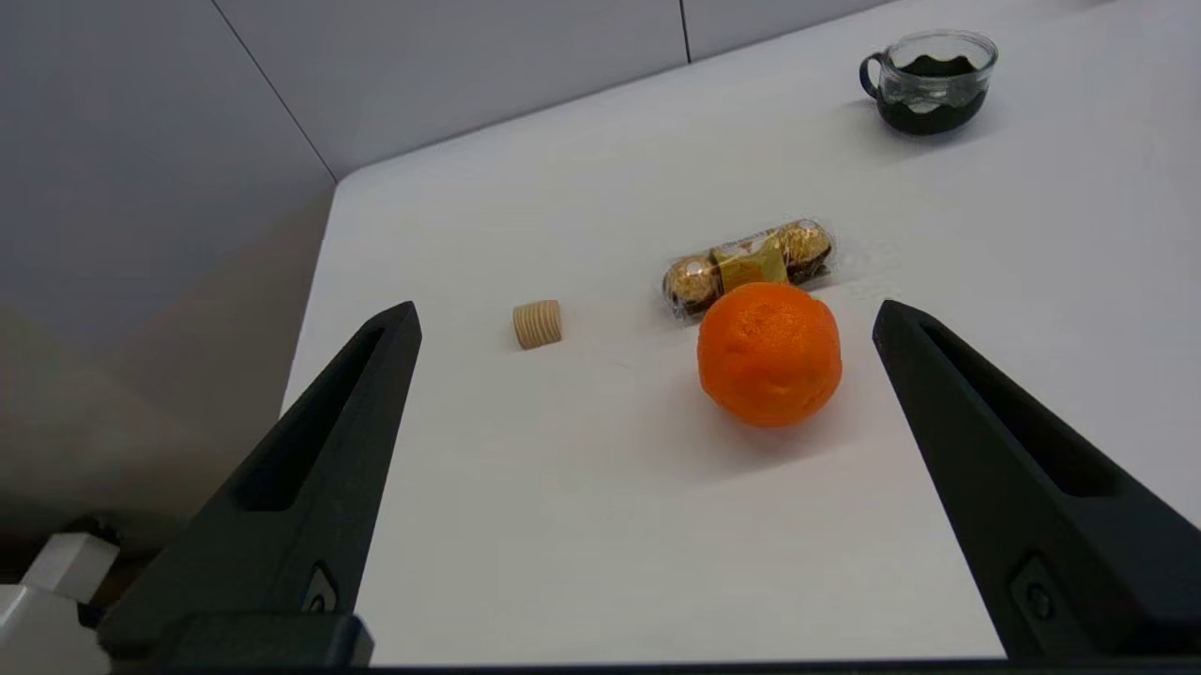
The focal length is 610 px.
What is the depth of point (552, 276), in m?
0.47
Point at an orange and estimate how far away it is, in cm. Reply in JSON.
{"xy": [769, 354], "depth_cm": 29.0}
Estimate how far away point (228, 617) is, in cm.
6.0
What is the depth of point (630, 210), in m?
0.49
